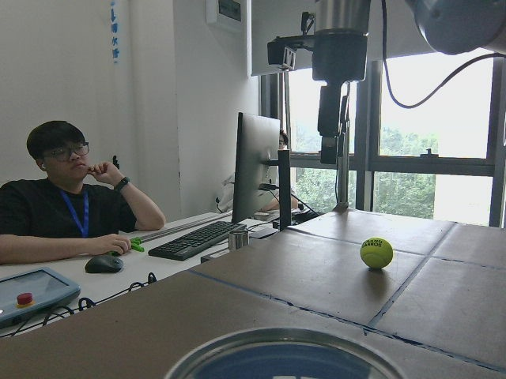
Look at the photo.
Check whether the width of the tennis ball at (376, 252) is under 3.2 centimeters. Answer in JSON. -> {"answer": false}
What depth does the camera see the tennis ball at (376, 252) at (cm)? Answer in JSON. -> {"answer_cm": 76.1}
